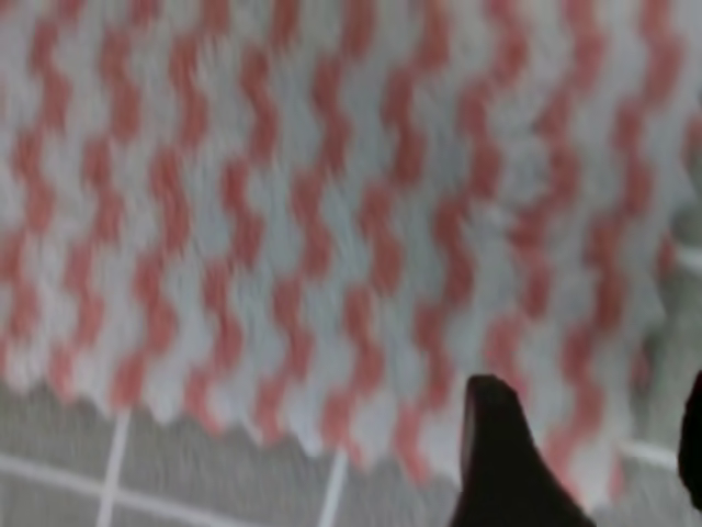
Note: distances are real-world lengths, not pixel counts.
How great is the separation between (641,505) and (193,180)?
13.8 centimetres

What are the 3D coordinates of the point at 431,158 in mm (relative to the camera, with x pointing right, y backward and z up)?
(23, -166, 31)

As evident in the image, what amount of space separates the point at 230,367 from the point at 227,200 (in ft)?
0.138

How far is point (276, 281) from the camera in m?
0.166

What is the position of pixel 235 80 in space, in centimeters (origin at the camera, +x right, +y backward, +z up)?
(-2.6, -16.5, 5.0)

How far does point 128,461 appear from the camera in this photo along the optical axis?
17.8 cm

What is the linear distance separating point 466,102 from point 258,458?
10.5cm

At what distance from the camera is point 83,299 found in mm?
171

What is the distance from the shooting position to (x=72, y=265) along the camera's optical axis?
0.170 metres

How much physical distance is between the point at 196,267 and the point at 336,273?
0.035 meters

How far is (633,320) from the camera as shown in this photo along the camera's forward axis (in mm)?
165

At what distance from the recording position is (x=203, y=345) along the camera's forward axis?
6.64 inches

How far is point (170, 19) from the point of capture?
166mm

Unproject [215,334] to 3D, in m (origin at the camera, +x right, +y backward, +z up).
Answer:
(-0.031, -0.168, -0.013)

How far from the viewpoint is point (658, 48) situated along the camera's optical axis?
0.160m

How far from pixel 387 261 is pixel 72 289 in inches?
3.16

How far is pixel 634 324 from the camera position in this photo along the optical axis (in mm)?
165
